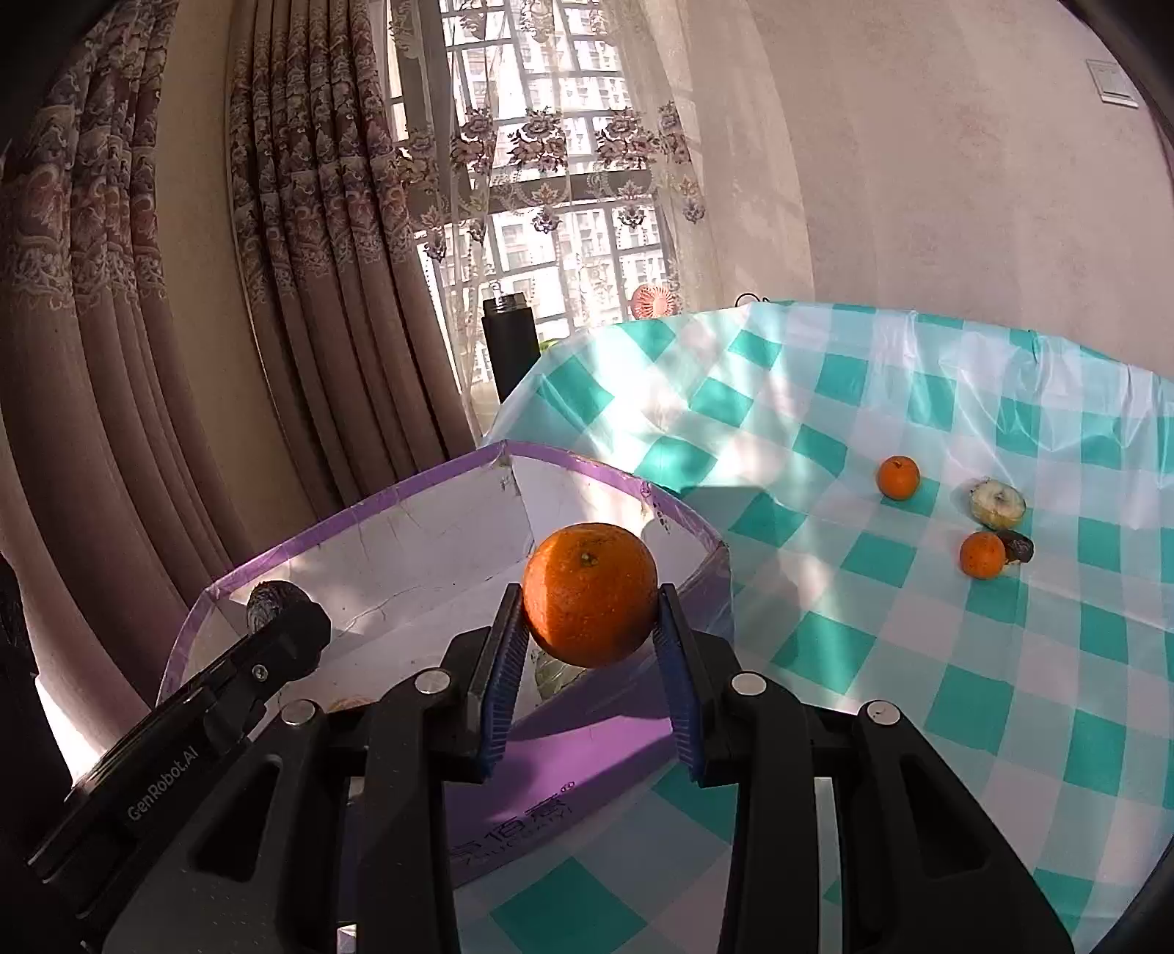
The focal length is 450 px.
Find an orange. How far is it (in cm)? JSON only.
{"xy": [589, 593], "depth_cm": 10.4}
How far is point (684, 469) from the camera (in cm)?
40.1
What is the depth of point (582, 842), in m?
0.181
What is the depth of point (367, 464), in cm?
81.2
